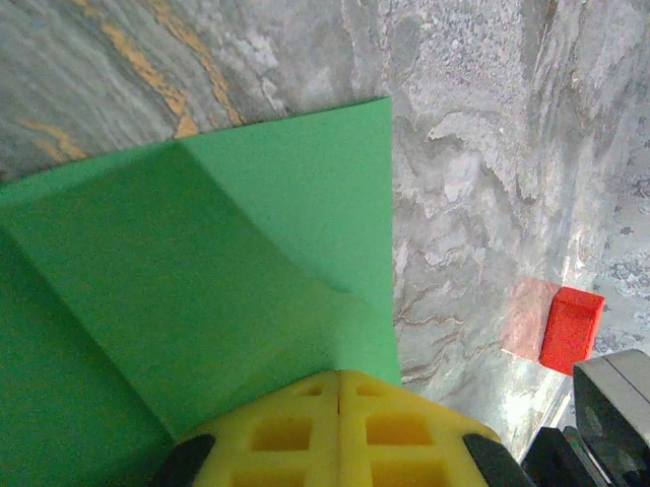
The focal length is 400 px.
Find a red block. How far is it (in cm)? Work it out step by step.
Location: (576, 309)
Opposite edges: (559, 372), (581, 291)
Size in the image = √((581 - 559)² + (372 - 291)²) = 84 px
Actual size ≈ 6.5 cm
Distance from the camera = focal length × actual size / size in the image = 400 × 6.5 / 84 = 31.0 cm
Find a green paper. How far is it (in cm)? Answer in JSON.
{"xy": [147, 244], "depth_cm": 5.3}
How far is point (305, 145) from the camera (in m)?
0.07
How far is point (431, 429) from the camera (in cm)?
6.5
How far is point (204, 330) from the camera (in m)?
0.06
